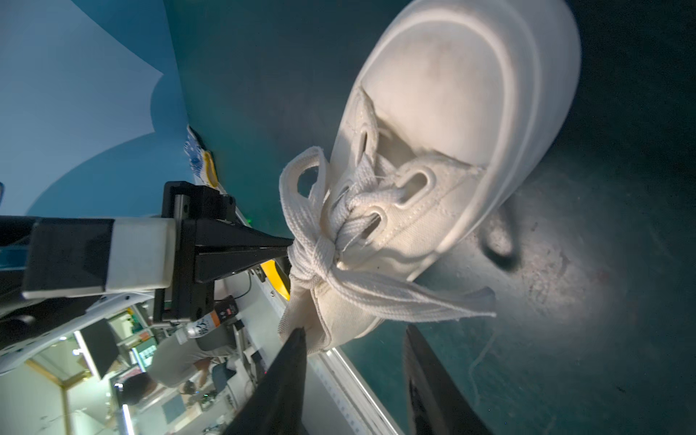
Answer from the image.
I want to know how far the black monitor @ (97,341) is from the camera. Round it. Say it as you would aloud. eighty-two centimetres
